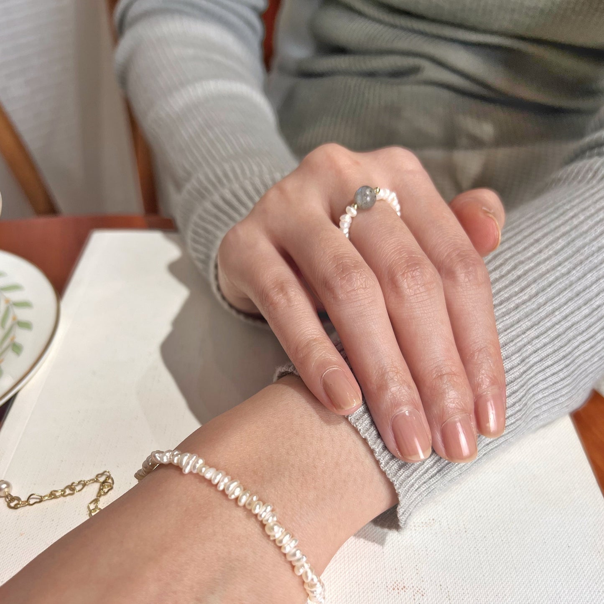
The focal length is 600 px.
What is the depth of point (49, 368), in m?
0.210
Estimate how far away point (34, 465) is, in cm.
18.1
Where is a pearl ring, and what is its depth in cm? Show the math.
Position in the image: (366, 203)
Edge pixels: (340, 219), (393, 191)
Span in pixels = √((393 − 340)² + (219 − 191)²) = 60 px
Actual span ≈ 1.9 cm
Depth = focal length × actual span / span in pixels = 600 × 1.9 / 60 = 19.0 cm
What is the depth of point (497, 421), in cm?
16.6
